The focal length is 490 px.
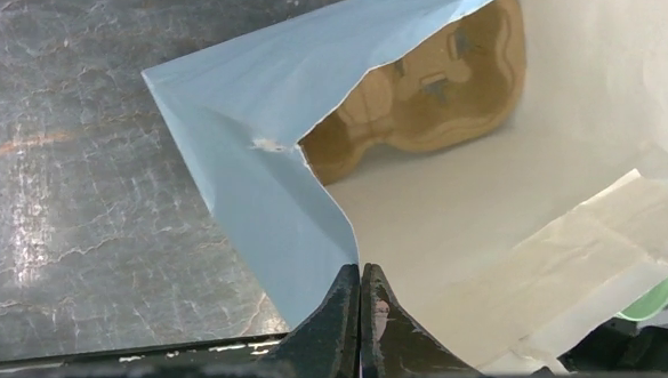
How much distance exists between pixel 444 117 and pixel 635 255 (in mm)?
155

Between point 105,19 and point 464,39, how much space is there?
0.256 metres

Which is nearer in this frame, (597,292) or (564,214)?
(597,292)

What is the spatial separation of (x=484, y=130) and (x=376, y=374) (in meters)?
0.272

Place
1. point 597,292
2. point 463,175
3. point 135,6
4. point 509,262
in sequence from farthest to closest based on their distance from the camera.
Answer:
1. point 135,6
2. point 463,175
3. point 509,262
4. point 597,292

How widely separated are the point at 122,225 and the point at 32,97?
0.352 ft

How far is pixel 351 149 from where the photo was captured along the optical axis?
0.329m

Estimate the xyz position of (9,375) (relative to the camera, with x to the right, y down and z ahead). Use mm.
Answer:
(-237, 137, 368)

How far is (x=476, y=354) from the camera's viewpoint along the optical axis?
0.575ft

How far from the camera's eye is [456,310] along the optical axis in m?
0.196

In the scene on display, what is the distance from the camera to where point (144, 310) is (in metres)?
0.399

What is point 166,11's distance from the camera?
0.387 m

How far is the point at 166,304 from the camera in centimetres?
40.5

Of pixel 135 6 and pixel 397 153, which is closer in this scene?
pixel 397 153

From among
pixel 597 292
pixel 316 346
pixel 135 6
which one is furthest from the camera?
pixel 135 6

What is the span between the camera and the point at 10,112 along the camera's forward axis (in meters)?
0.357

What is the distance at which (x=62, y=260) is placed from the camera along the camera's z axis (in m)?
0.375

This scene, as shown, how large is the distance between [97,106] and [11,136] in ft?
0.192

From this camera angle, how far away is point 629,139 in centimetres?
25.7

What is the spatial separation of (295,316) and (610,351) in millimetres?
475

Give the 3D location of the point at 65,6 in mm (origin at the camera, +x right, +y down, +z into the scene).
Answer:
(-187, -127, 363)

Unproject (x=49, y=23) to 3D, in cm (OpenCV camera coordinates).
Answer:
(-19.7, -11.5, 36.1)
